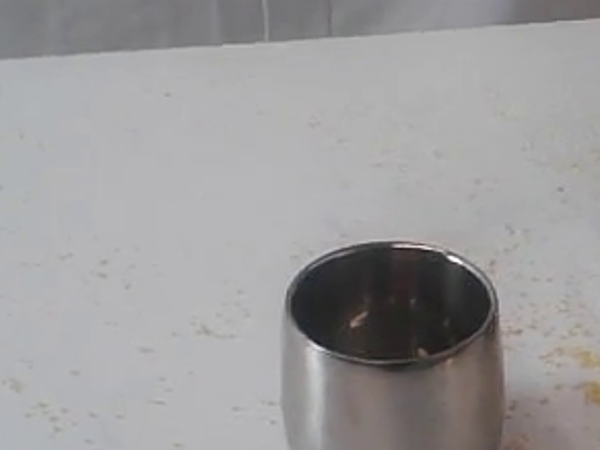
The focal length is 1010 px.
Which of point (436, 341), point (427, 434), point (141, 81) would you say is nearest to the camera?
point (427, 434)

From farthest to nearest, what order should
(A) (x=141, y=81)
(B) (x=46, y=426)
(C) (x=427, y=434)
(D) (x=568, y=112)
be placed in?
(A) (x=141, y=81) → (D) (x=568, y=112) → (B) (x=46, y=426) → (C) (x=427, y=434)

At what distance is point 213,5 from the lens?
783 millimetres

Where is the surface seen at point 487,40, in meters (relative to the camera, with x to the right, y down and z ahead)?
(0.132, -0.130, 0.713)

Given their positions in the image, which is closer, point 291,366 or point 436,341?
point 291,366

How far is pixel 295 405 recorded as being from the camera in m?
0.313

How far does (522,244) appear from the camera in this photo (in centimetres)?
47.4

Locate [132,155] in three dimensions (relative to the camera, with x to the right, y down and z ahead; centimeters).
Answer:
(-9.0, -3.7, 57.3)

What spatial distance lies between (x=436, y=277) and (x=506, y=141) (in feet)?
0.848

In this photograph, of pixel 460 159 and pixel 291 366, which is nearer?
pixel 291 366

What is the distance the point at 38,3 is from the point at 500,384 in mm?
551

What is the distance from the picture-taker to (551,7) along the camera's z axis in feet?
2.625

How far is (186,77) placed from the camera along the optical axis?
673 mm

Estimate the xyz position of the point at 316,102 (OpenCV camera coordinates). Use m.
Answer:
(0.011, -0.075, 0.628)

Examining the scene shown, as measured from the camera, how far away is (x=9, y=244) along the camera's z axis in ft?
1.630

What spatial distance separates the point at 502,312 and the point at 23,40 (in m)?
0.476

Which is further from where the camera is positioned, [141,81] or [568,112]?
[141,81]

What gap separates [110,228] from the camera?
0.505 m

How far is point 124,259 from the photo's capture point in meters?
0.478

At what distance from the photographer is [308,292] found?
1.067ft

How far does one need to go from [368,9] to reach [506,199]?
0.327 meters

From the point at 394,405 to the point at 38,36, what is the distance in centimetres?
56.0

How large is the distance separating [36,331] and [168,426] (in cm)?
8.9
